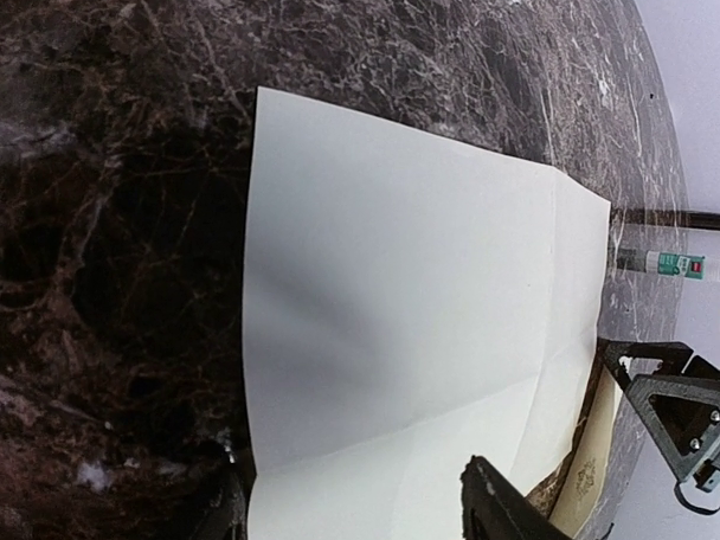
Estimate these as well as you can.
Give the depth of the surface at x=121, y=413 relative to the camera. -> It's roughly 7.5 centimeters from the lens.
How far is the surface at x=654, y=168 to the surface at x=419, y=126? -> Somewhere around 40.2 centimeters.
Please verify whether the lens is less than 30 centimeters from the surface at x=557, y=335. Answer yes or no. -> Yes.
